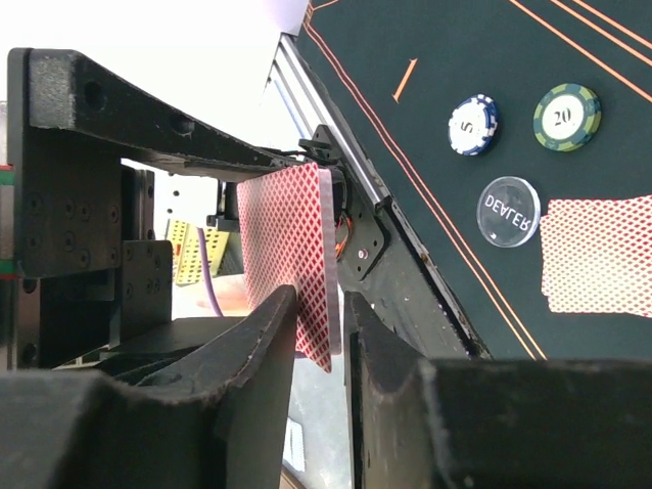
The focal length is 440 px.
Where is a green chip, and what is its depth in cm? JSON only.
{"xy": [567, 117], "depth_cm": 26.6}
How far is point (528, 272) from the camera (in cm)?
29.9
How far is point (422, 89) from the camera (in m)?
0.39
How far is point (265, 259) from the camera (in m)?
0.19
